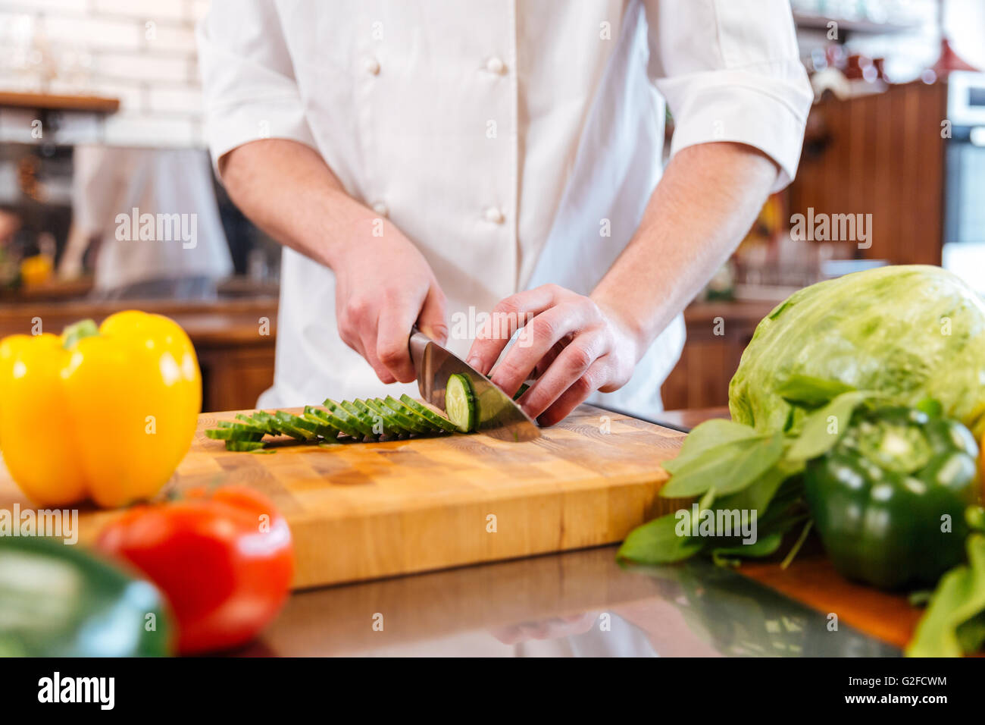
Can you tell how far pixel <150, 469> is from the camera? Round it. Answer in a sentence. Relative to the camera, pixel <150, 469> sits at a depth of 77 centimetres.
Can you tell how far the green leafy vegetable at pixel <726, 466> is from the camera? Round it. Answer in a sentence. Relative to the camera, the green leafy vegetable at pixel <726, 466> sits at a depth of 72 centimetres.
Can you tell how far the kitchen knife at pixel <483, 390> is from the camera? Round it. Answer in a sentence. Relative to the camera, the kitchen knife at pixel <483, 390> sits at a depth of 91 centimetres.
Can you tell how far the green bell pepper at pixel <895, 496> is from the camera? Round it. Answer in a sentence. Relative to the camera, the green bell pepper at pixel <895, 496> sits at a depth of 65 centimetres.
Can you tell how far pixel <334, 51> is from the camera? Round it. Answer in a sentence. Relative to the camera, pixel <334, 51> sits at a depth of 112 centimetres.
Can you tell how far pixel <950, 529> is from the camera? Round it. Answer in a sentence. Relative to the camera, pixel <950, 529> sits at a depth of 65 centimetres.
